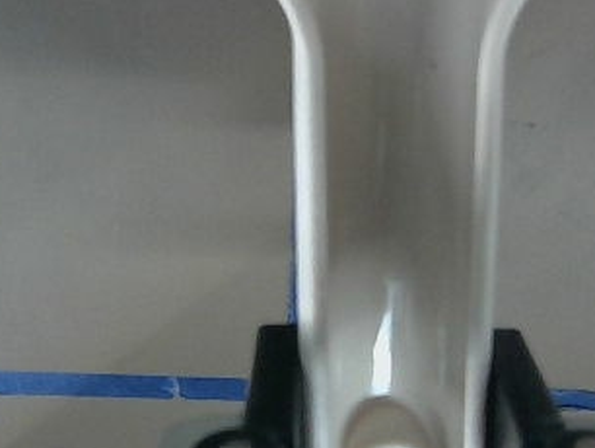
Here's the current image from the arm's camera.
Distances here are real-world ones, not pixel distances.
The estimated distance from the point at (518, 302) to the point at (446, 336) is 3.9 inches.
The estimated depth of the point at (59, 369) from the camera is 10.0 inches.
The distance from the camera to the point at (518, 302) is 9.5 inches.
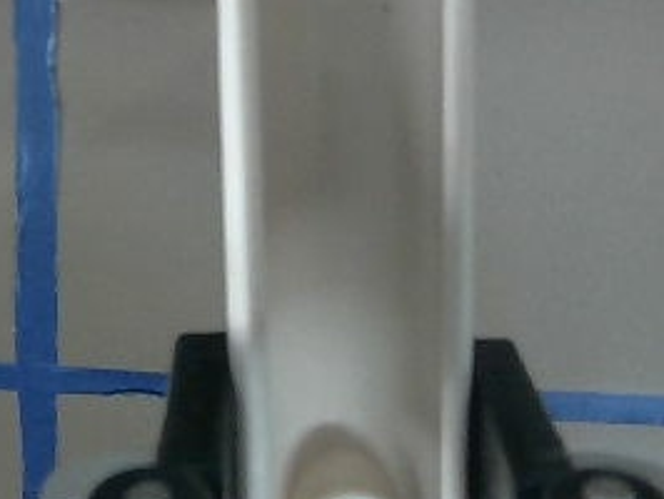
The estimated distance from the point at (423, 158) to the point at (443, 360) is 1.0 inches.
The estimated depth of the point at (71, 168) from the camera is 10.0 inches.
The distance from the camera to the point at (455, 467) is 6.0 inches.
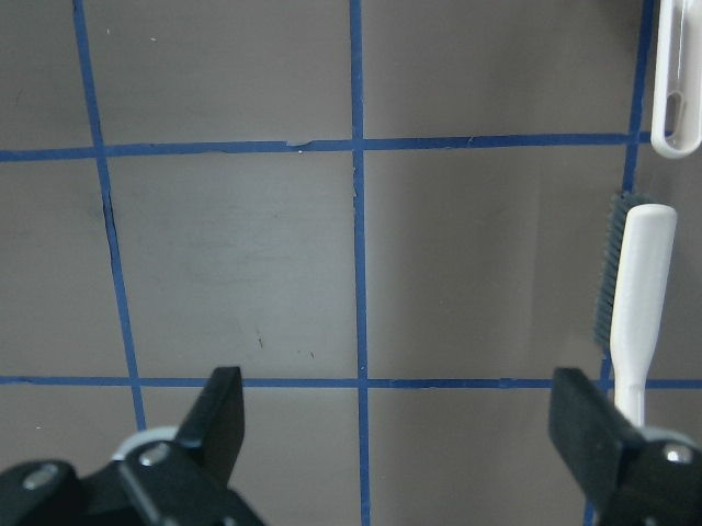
The estimated distance from the point at (15, 104) to the point at (161, 274) is 8.0 inches.
The estimated depth of the point at (382, 158) from the camera is 17.9 inches.
The distance from the camera to the point at (619, 358) is 16.8 inches.
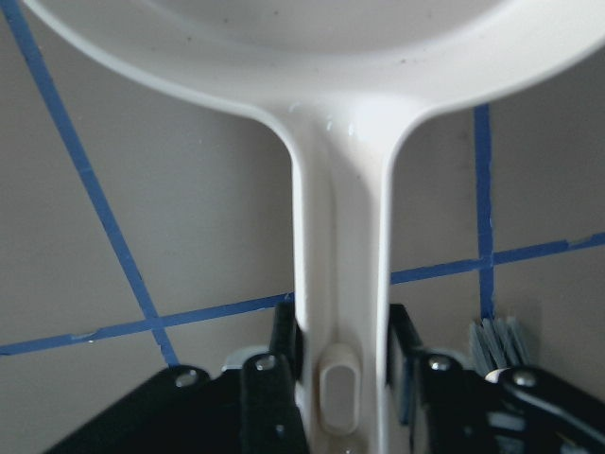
The estimated distance from the point at (9, 195) to the point at (486, 157) is 11.4 inches.
The estimated depth of the point at (216, 139) from the camera is 10.0 inches.
The distance from the camera to the point at (247, 359) is 4.3 inches.
